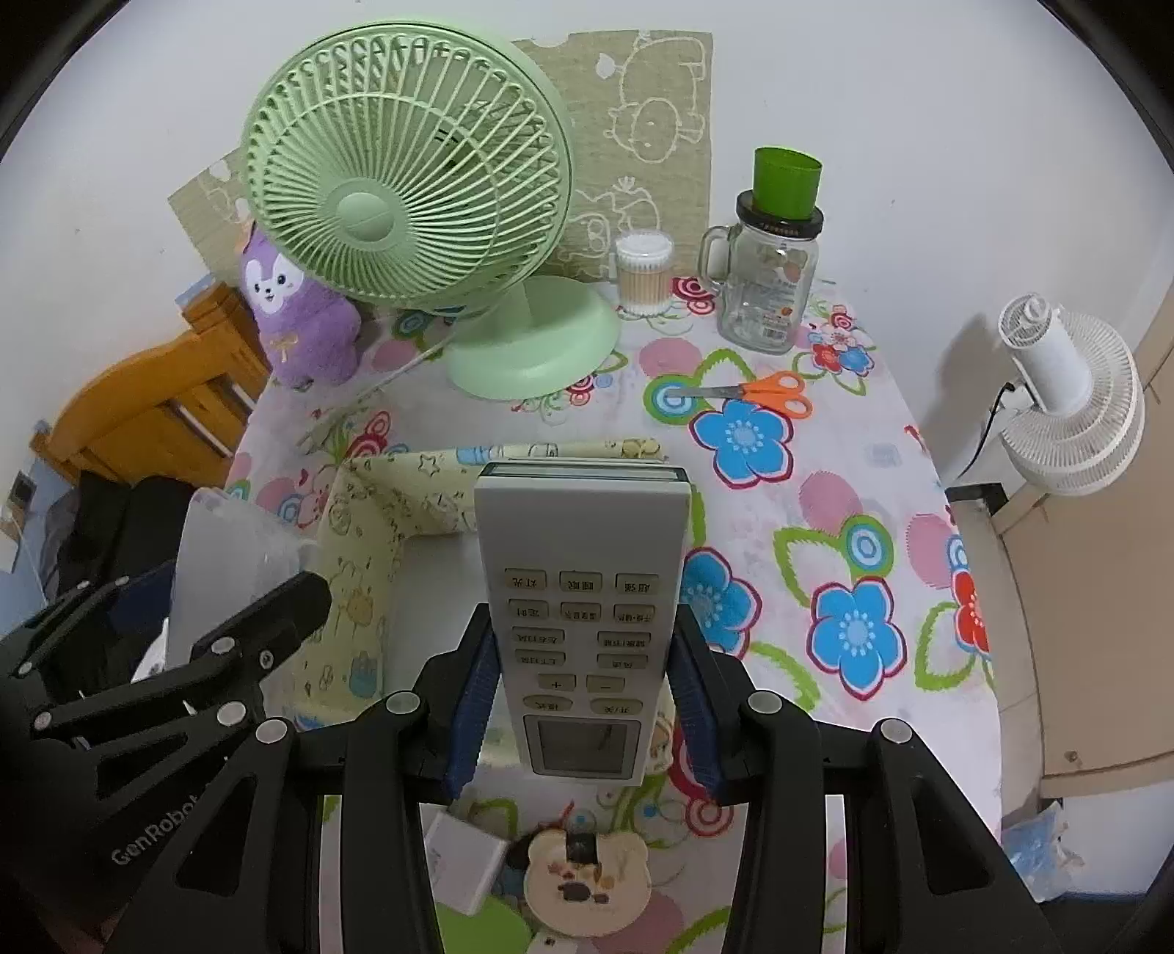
The width of the remote is 0.04 metres.
In camera coordinates, the remote has a depth of 0.10 metres.
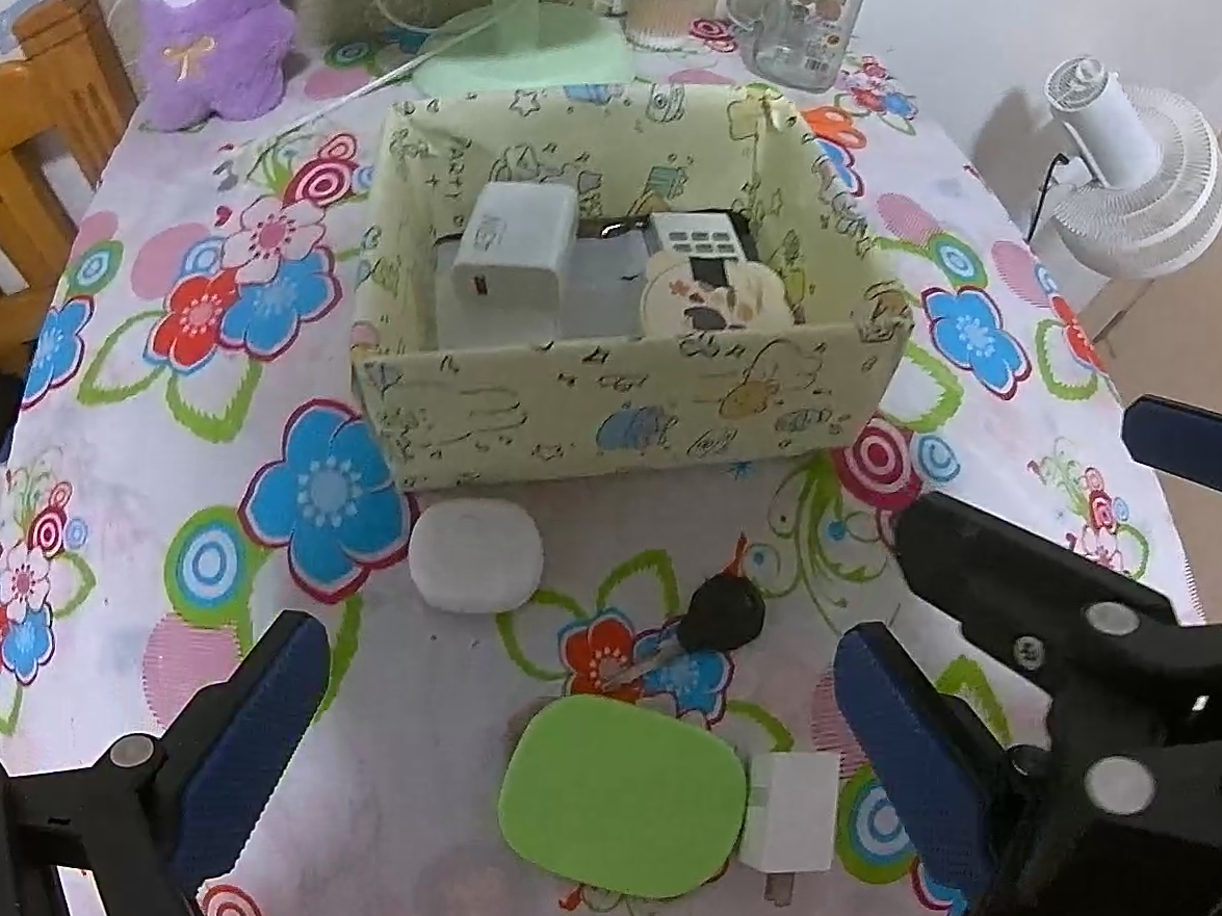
In camera coordinates, the white oval case has a depth of 0.24 metres.
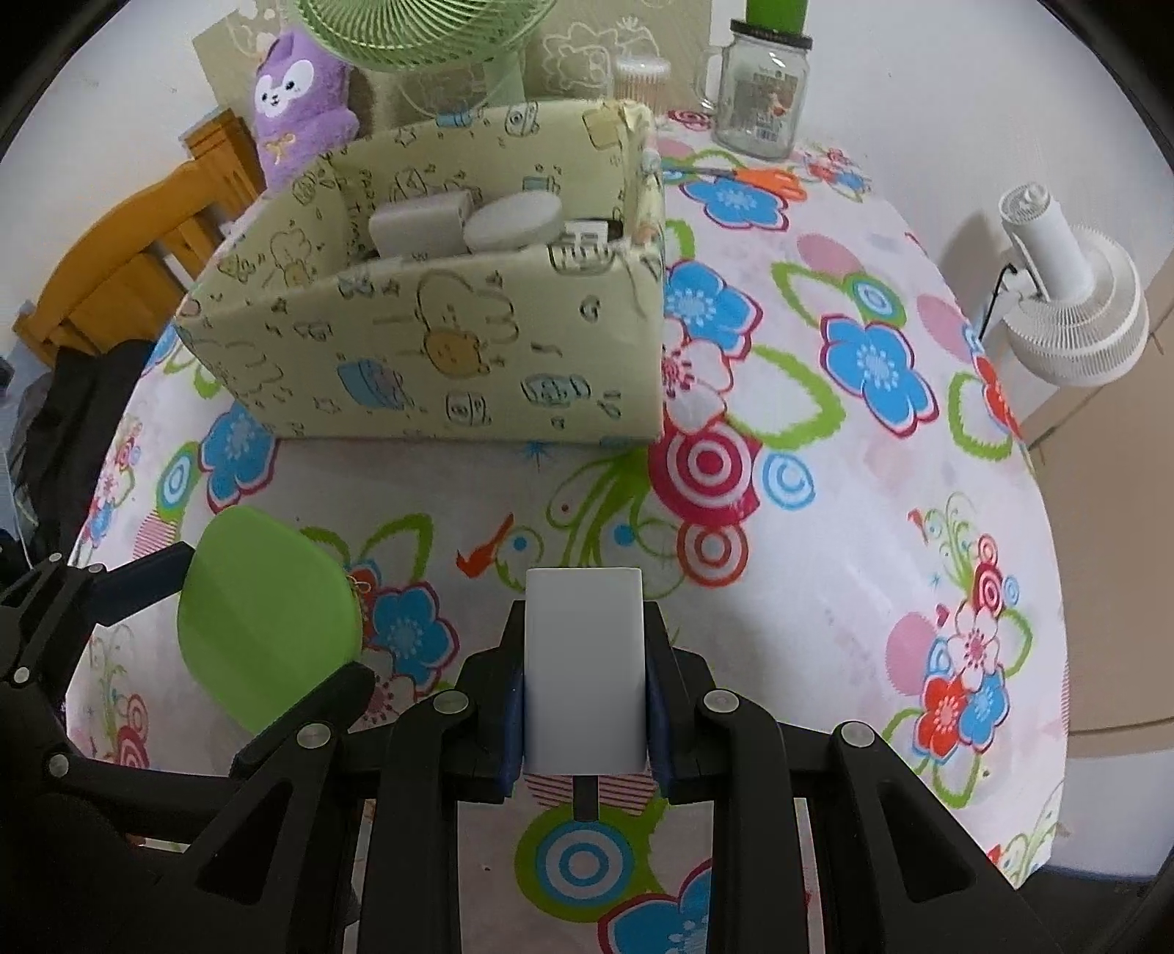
In camera coordinates, the white rectangular block has a depth of 0.09 metres.
